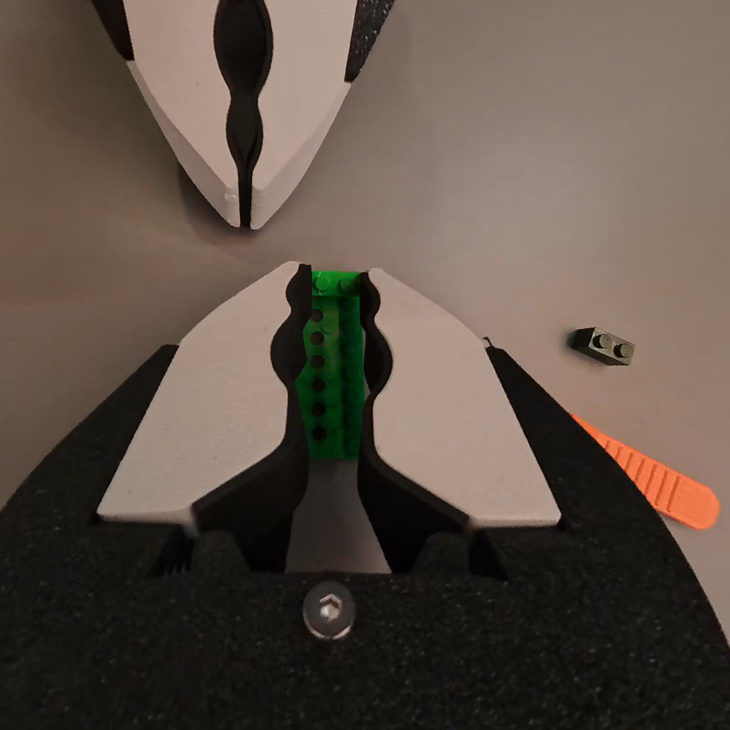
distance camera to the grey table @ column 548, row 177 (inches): 7
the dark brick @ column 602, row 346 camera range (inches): 6
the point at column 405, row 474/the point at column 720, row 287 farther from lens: point at column 720, row 287
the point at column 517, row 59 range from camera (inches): 7
